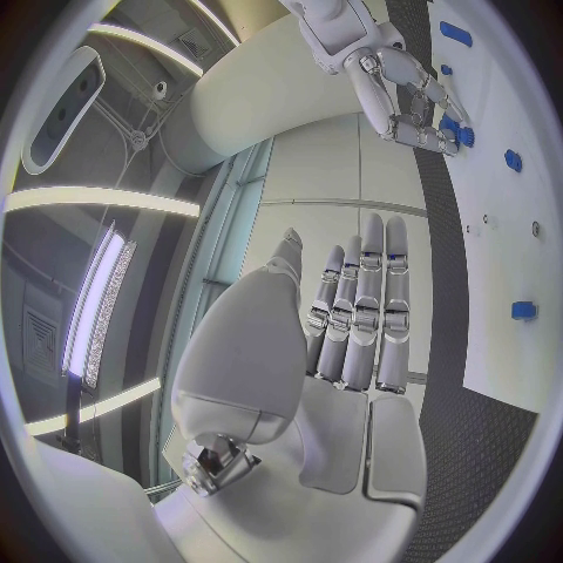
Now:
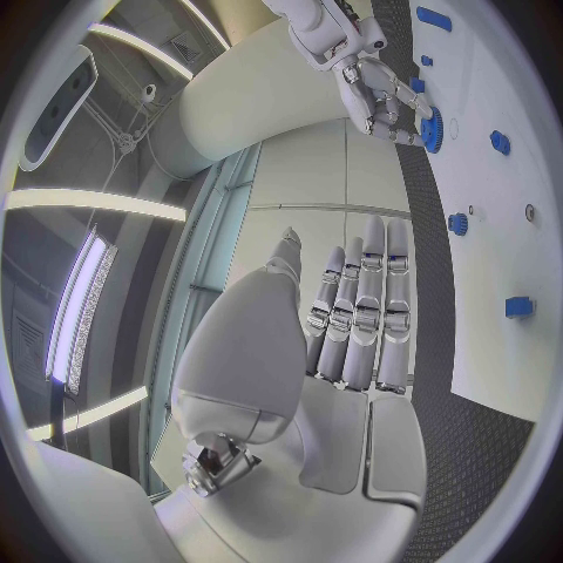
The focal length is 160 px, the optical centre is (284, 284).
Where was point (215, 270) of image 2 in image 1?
[228, 264]
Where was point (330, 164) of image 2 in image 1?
[343, 159]
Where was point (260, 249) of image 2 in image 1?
[274, 244]
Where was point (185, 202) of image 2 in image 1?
[198, 197]
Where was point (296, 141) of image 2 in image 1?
[308, 136]
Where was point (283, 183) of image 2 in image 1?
[296, 178]
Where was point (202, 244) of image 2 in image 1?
[215, 239]
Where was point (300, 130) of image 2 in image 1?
[313, 125]
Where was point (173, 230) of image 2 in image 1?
[186, 225]
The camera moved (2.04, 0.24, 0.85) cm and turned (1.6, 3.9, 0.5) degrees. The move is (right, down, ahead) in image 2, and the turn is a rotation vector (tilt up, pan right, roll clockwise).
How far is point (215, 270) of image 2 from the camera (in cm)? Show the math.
Match in image 1: (228, 264)
Lens distortion: small
With the camera's turn undone = (228, 264) rotated by (-1.6, -3.9, -0.5) degrees = (215, 269)
Disparity in y = 269 - 270 = -1 px, too small to triangulate
Estimated depth ≈ 193.0 cm
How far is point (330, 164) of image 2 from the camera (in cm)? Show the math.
Match in image 1: (343, 159)
Lens distortion: too large to triangulate
Estimated depth ≈ 114.0 cm
